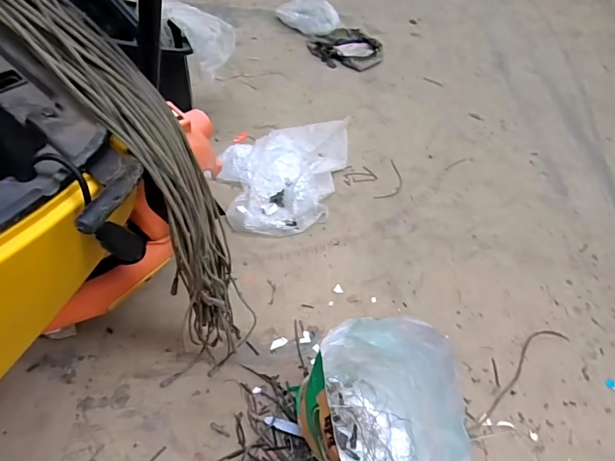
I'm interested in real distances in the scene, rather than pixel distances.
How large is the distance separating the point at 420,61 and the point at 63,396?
158.5 centimetres

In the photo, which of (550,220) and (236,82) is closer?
(550,220)

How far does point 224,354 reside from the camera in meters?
0.82

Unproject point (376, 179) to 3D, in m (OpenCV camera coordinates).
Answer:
(0.196, -0.143, 1.228)

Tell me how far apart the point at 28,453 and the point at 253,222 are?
602 mm

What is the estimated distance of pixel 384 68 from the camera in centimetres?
163.8

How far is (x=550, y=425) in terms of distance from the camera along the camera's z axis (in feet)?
2.62

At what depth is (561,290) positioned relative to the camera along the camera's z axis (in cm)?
101.3

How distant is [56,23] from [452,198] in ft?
3.31

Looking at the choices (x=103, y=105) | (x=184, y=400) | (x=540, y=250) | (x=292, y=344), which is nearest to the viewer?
(x=103, y=105)

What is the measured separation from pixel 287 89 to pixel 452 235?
820mm

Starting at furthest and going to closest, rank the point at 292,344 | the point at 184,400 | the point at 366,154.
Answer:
the point at 366,154
the point at 292,344
the point at 184,400

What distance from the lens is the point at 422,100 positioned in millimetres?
1463

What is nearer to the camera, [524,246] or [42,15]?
[42,15]

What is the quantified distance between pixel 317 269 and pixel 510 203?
1.954ft

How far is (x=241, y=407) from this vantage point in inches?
30.89

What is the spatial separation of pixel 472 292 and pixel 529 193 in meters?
0.43

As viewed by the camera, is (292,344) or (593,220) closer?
(292,344)

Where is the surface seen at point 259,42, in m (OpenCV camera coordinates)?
(-0.193, -0.760, 1.753)

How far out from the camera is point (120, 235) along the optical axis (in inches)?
18.35

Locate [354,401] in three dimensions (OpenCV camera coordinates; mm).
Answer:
(85, 308, 783)

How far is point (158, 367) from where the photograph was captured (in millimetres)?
823

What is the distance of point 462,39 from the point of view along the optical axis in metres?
1.85
